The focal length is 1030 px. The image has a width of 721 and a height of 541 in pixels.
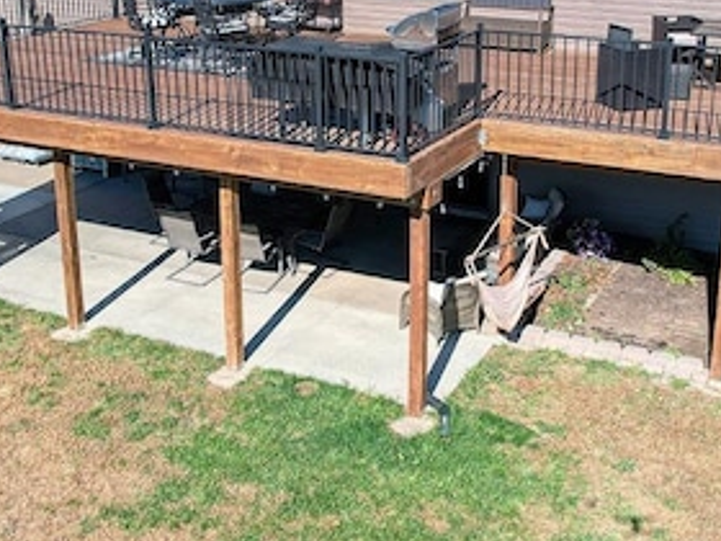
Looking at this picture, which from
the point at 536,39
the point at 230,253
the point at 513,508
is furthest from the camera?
the point at 536,39

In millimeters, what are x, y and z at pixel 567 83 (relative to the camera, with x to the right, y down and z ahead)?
(2232, -2011, 10878)

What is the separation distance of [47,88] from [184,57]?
60.2 inches

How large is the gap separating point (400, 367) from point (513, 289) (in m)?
1.32

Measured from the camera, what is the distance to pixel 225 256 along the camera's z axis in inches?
365

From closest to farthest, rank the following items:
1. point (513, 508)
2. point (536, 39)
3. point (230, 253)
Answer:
point (513, 508), point (230, 253), point (536, 39)

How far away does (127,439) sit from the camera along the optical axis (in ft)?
28.9

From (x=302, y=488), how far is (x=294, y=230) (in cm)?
454

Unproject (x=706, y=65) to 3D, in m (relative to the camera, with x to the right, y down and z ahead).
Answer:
(3.74, -2.21, 10.88)

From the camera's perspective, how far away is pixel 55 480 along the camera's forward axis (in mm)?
8288

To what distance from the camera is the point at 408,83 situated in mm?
8197

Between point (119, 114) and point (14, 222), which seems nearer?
point (119, 114)

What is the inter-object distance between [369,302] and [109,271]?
321 cm

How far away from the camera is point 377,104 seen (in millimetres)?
8463

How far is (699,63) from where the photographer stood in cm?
1082

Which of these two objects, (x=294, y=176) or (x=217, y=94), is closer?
(x=294, y=176)

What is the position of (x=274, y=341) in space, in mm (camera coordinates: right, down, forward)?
(-866, 700, 10455)

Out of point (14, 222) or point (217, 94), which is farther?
point (14, 222)

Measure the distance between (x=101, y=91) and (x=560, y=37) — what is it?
5.37 m

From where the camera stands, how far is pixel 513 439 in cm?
866

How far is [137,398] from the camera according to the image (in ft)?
31.0

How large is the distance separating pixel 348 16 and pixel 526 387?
6.54 meters

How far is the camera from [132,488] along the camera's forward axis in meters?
8.16
